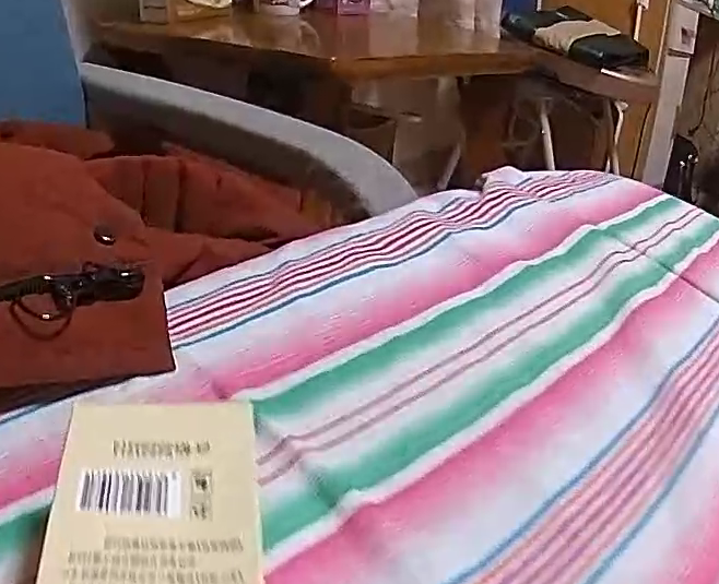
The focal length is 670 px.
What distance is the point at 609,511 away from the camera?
0.23m

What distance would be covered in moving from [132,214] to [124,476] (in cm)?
16.8

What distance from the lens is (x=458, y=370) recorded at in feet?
0.96

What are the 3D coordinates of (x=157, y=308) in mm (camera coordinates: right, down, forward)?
(-83, 6, 270)

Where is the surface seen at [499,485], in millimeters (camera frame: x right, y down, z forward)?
(53, 67, 236)

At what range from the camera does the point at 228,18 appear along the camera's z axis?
1041 millimetres

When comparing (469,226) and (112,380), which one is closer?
(112,380)

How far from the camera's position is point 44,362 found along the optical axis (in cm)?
22.8

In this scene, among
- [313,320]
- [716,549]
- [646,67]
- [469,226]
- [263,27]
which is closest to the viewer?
[716,549]

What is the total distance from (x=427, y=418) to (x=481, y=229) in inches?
7.30

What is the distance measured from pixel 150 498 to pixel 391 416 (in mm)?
129

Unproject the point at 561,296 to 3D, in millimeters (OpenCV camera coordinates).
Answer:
(113, -3, 365)

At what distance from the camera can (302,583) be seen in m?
0.19

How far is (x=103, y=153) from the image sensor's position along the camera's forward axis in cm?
72.7

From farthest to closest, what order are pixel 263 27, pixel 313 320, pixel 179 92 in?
pixel 263 27 > pixel 179 92 > pixel 313 320

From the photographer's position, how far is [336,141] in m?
0.58

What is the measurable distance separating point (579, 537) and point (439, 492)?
0.178ft

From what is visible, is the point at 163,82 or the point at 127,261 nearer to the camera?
the point at 127,261

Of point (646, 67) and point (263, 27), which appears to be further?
point (646, 67)

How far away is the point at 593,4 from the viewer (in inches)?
71.09

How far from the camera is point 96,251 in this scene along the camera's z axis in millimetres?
265

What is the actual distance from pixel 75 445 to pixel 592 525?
18.0 centimetres

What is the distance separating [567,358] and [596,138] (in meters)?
1.69
